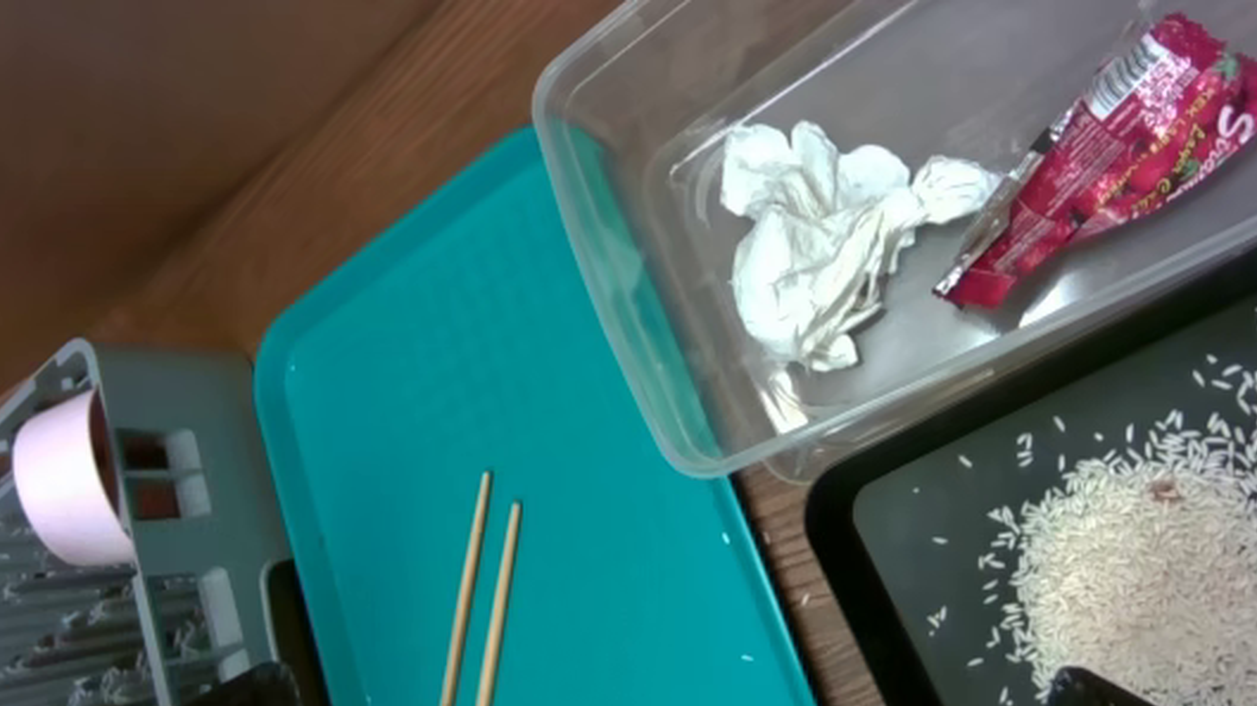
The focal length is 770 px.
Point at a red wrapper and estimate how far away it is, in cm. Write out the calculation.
Pixel: (1179, 103)
Opposite edges: (1063, 116), (1144, 213)
Size in the image = sqrt((1144 - 1063)^2 + (213 - 116)^2) = 126 px
True size ≈ 4.8 cm
Depth = focal length * true size / size in the image = 770 * 4.8 / 126 = 29.3 cm
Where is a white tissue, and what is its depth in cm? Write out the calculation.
Pixel: (835, 205)
Opposite edges: (812, 366), (866, 145)
Size in the image = sqrt((866 - 812)^2 + (366 - 145)^2) = 228 px
True size ≈ 10.2 cm
Depth = focal length * true size / size in the image = 770 * 10.2 / 228 = 34.4 cm
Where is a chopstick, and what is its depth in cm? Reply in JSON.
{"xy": [481, 502], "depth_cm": 44.7}
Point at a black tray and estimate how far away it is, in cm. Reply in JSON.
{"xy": [899, 498], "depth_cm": 34.0}
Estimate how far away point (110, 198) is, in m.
0.541
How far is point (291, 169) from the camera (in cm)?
55.1
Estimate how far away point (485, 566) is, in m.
0.445
